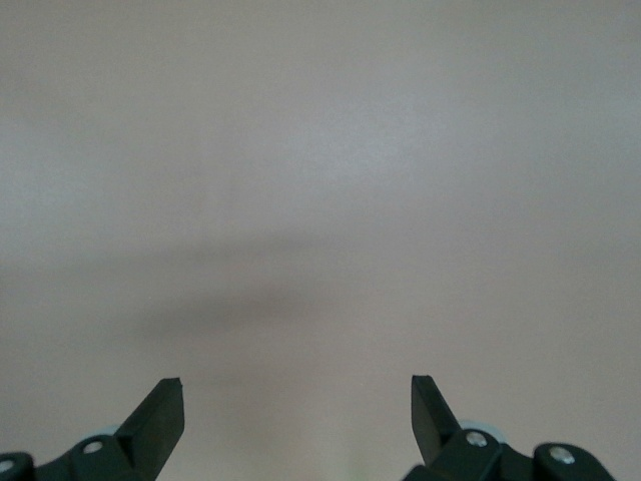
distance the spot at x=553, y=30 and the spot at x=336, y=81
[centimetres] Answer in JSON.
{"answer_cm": 34.0}

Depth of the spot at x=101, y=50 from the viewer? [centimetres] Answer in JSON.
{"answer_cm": 57.5}

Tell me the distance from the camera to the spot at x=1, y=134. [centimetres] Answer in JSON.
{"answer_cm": 58.9}

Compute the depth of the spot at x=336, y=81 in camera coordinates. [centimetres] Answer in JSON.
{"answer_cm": 58.9}

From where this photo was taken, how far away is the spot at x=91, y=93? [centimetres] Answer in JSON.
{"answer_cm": 58.4}

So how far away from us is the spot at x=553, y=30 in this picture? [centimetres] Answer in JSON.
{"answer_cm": 58.4}

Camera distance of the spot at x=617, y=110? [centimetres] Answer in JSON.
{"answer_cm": 60.3}

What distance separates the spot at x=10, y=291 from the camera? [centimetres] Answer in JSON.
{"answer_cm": 62.3}

